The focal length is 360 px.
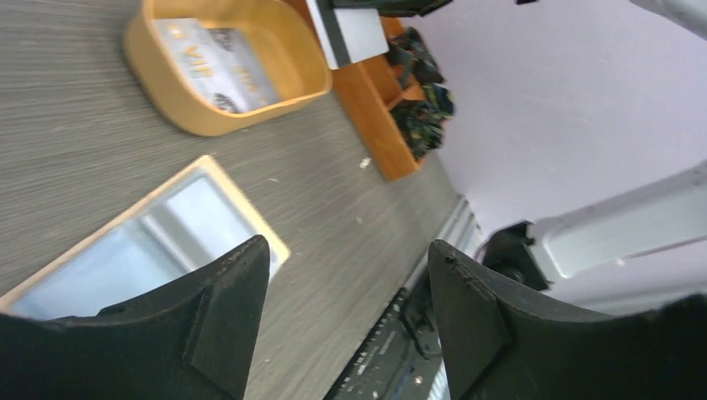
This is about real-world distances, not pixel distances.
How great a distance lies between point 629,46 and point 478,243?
405mm

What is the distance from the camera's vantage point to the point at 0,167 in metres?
0.177

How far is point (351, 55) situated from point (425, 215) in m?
0.334

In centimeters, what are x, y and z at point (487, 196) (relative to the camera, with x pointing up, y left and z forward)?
(1.3, -27.0, 72.5)

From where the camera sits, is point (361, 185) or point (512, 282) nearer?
point (512, 282)

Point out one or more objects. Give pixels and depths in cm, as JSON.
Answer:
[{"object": "black rail", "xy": [392, 351], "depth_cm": 38.0}, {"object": "holder", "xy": [167, 237], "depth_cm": 22.7}]

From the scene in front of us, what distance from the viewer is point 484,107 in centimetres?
66.5

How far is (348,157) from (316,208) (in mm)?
106

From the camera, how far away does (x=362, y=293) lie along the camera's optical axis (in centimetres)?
37.3

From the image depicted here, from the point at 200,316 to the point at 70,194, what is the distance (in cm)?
17.0

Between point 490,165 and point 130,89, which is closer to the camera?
point 130,89

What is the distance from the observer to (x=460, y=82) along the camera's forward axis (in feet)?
2.187

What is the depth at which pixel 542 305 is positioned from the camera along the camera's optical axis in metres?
0.075

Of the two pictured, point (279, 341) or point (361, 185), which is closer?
point (279, 341)

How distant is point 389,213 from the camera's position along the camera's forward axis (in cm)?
47.7

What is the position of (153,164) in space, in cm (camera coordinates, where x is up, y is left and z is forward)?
(2.6, 13.4, 24.1)

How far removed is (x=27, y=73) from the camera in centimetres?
19.9

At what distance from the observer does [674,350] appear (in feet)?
0.128
